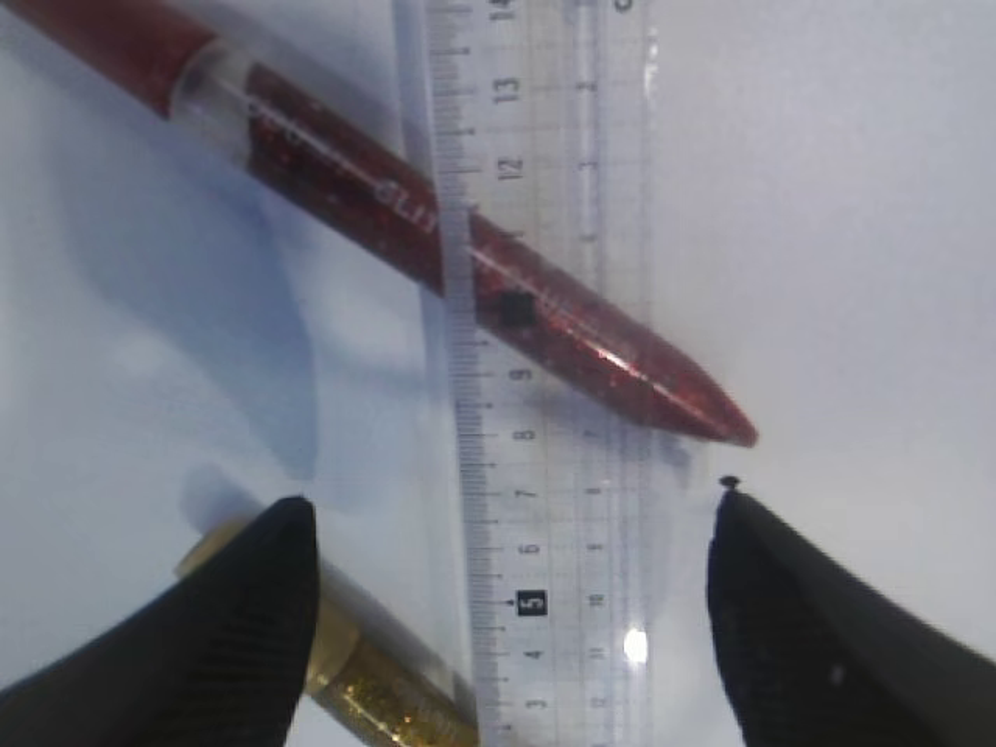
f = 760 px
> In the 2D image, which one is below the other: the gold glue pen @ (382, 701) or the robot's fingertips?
the gold glue pen @ (382, 701)
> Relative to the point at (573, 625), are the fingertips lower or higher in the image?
higher
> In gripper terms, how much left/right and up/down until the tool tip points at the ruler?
0.3 centimetres right, 6.9 centimetres up
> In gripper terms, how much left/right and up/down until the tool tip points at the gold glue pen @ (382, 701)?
2.3 centimetres left, 3.4 centimetres down
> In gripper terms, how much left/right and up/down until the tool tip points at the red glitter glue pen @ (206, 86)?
4.1 centimetres left, 6.8 centimetres up
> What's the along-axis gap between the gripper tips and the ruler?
1.2 centimetres
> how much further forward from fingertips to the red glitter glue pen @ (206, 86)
0.8 centimetres
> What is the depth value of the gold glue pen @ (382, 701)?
13.6 centimetres
